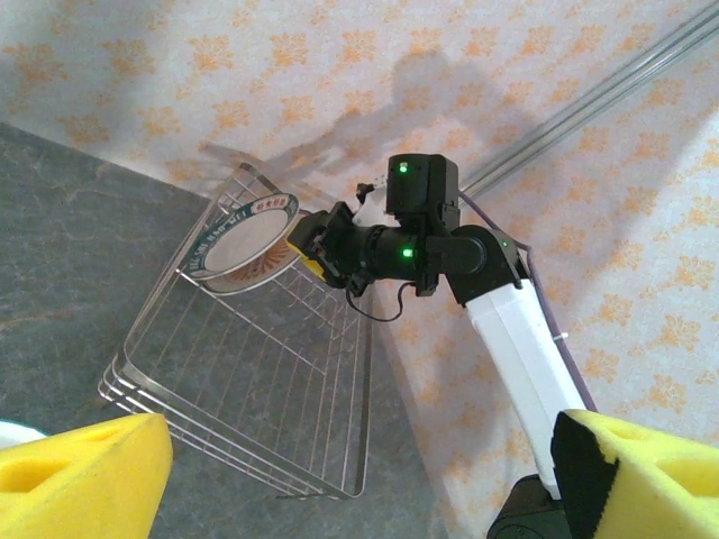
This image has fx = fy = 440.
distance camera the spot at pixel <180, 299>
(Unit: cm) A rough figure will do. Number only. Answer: 59
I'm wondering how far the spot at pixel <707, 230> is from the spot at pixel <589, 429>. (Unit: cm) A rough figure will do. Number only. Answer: 77
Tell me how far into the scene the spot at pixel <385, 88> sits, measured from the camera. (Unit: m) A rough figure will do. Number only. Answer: 0.66
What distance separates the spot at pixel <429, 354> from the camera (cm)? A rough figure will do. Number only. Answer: 92
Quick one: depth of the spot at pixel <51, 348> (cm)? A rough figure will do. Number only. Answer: 44
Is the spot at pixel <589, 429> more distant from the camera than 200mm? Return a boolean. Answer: False
